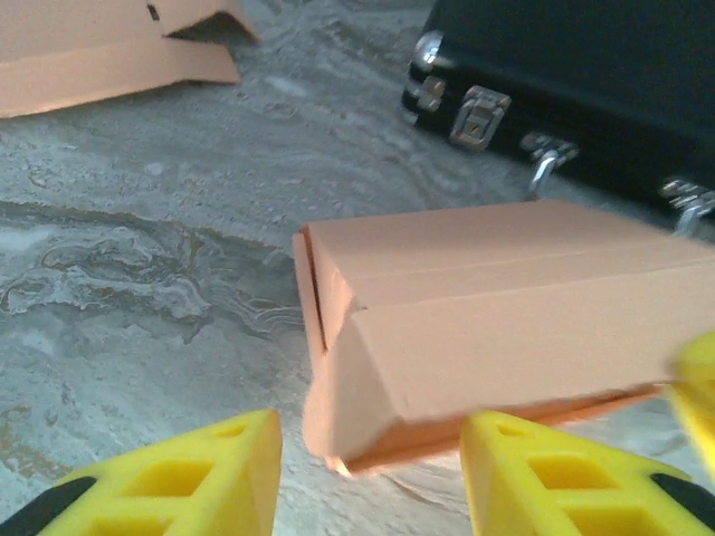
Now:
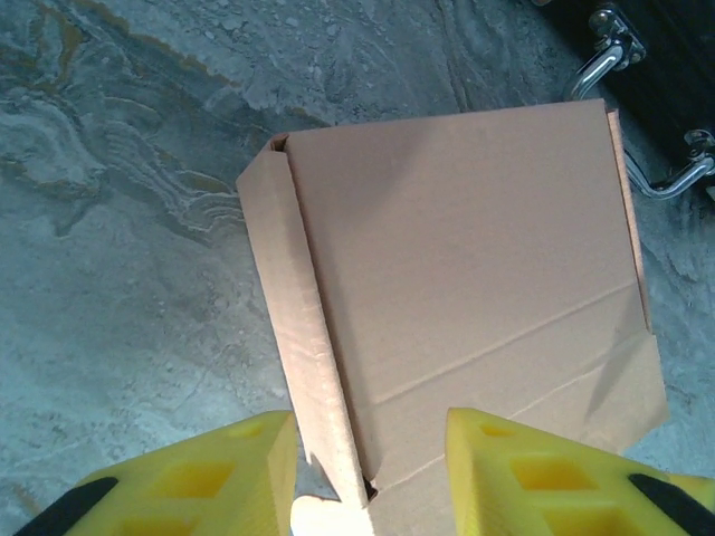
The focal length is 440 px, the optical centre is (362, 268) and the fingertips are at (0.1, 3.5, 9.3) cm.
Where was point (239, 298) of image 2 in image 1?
[291, 371]
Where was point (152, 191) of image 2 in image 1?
[235, 313]
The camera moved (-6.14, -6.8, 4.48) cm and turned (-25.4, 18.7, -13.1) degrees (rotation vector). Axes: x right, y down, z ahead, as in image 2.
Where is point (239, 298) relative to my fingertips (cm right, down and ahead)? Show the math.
Match in image 1: (291, 371)
Lens distortion: small
Without the rotation = (291, 371) rotated by (25.4, -18.7, 13.1) degrees = (126, 133)
Shift in y = 133 - 298 = -165 px
Pixels from centre = 133 - 268 = -135 px
Depth = (focal length * move down - pixels from centre * move ahead) / shift = (440 * (-6.8) - (-135) * 4.48) / (-165) = (-2992 - (-604.8)) / (-165) = -2387.2 / (-165) = 14.5 cm
Right of the camera = (x - centre x) * depth / focal length = (239 - 362) * 14.5 / 440 = -4.1 cm
Down from the camera = (y - centre y) * depth / focal length = (298 - 268) * 14.5 / 440 = 1.0 cm
Offset = (right, down, depth) - fingertips = (-4.1, 1.0, 14.5) - (0.1, 3.5, 9.3) = (-4.2, -2.5, 5.2) cm
Is that point where the fingertips would close? no
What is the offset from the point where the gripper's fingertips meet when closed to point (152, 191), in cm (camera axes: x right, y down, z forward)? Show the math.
Match in image 1: (235, 313)
Lens distortion: small
Without the rotation = (235, 313) rotated by (25.4, -18.7, 13.1) degrees = (53, 42)
Shift in y = 42 - 191 = -149 px
Pixels from centre = 42 - 268 = -226 px
Depth = (focal length * move down - pixels from centre * move ahead) / shift = (440 * (-6.8) - (-226) * 4.48) / (-149) = (-2992 - (-1012.48)) / (-149) = -1979.52 / (-149) = 13.3 cm
Right of the camera = (x - centre x) * depth / focal length = (152 - 362) * 13.3 / 440 = -6.3 cm
Down from the camera = (y - centre y) * depth / focal length = (191 - 268) * 13.3 / 440 = -2.3 cm
Offset = (right, down, depth) - fingertips = (-6.3, -2.3, 13.3) - (0.1, 3.5, 9.3) = (-6.4, -5.8, 4.0) cm
Is that point where the fingertips would close? no
